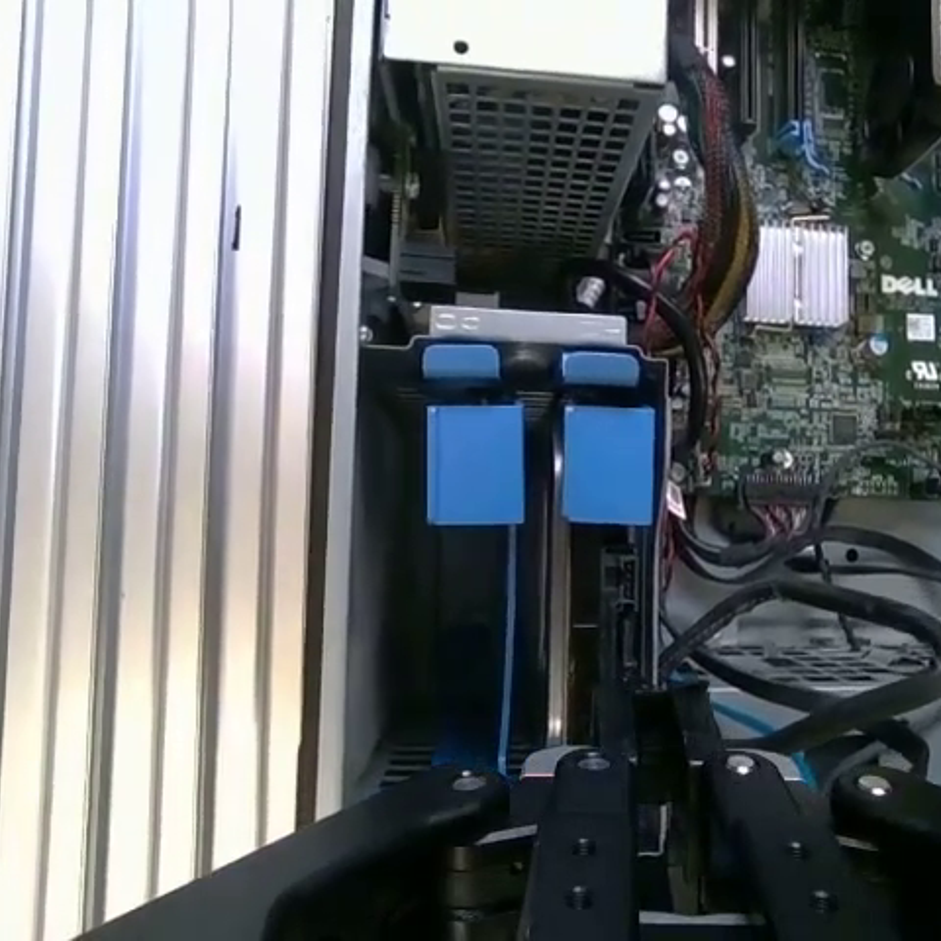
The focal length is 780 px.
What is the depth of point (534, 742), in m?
0.190
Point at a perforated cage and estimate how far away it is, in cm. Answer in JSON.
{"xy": [542, 151], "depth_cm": 20.1}
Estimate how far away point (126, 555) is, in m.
0.301
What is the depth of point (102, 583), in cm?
29.9
